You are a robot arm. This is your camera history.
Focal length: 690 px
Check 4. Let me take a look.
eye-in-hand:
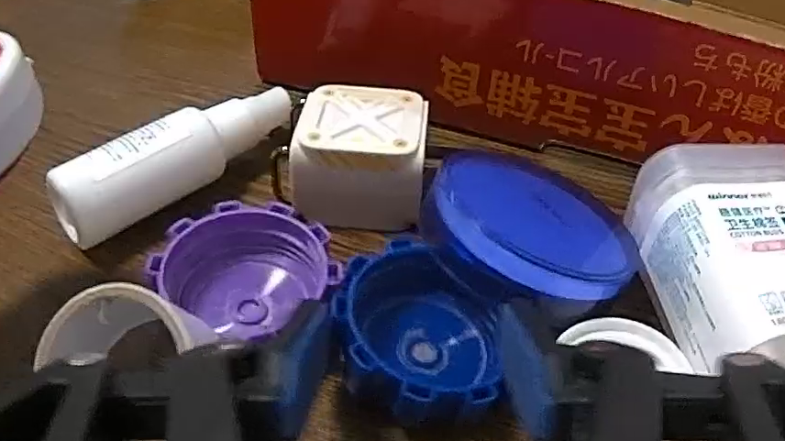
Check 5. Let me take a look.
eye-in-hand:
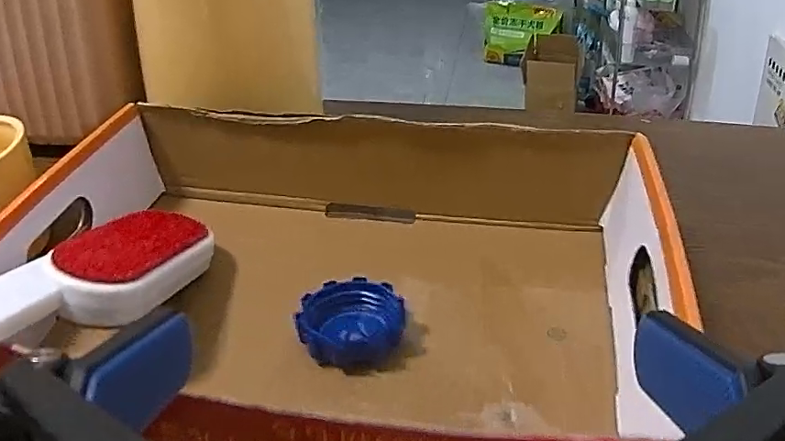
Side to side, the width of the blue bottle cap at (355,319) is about 2.1 inches.
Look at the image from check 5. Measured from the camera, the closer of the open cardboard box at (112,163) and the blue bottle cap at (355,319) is the blue bottle cap.
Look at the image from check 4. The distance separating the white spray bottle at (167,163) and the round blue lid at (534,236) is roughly 4.9 inches.
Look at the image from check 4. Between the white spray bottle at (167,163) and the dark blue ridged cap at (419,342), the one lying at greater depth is the white spray bottle.
